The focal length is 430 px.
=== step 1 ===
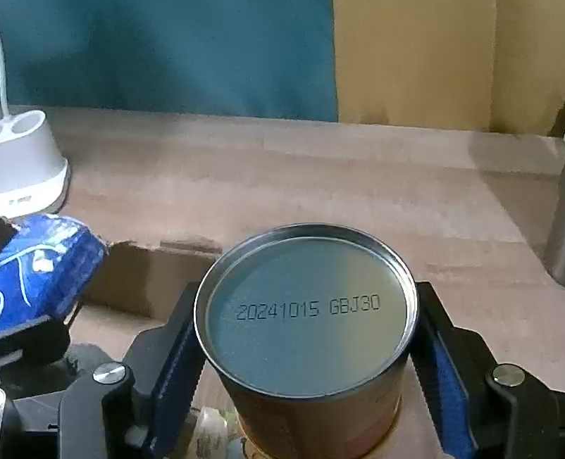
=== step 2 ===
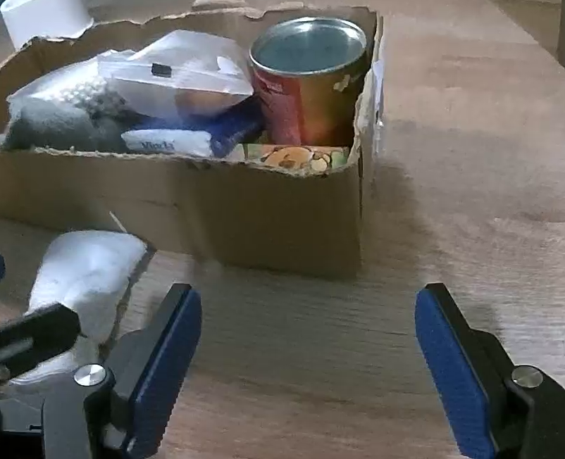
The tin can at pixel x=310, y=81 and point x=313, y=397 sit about 12.7 cm from each other.
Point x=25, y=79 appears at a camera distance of 26.9 cm.
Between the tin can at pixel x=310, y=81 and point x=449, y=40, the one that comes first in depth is the tin can at pixel x=310, y=81.
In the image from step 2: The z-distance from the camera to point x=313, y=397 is 15.7 cm.
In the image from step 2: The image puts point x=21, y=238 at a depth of 23.4 cm.
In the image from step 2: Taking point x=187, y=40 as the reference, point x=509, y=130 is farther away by 3.7 cm.
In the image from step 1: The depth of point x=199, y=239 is 34.9 cm.
